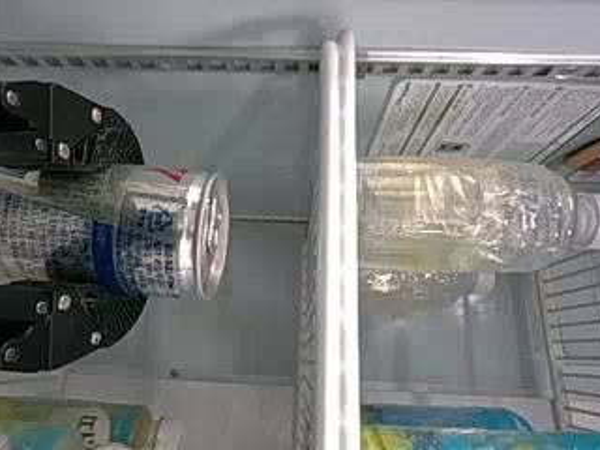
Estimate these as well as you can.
pixel (212,94) camera range: 26.2 cm
more distant: pixel (119,360) or pixel (567,150): pixel (119,360)
d(the can at pixel (182,231), pixel (422,90)): 18.5 cm
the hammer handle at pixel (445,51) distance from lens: not found
